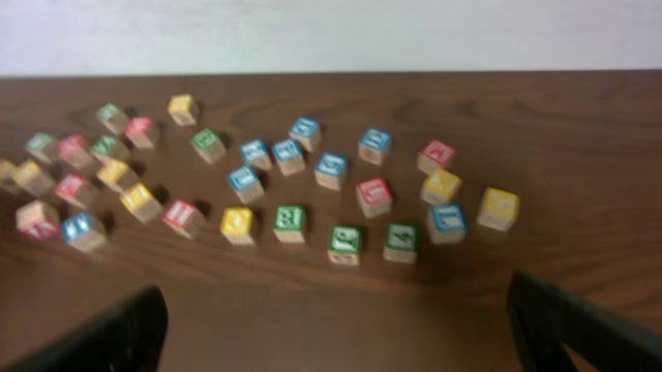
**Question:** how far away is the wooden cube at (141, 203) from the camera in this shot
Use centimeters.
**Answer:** around 40.2 centimeters

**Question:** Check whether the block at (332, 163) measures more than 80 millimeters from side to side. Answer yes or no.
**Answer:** no

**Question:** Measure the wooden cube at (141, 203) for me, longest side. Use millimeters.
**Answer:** around 46 millimeters

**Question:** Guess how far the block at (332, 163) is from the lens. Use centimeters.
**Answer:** around 40.5 centimeters

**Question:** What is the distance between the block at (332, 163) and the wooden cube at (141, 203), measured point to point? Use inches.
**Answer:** around 9.3 inches

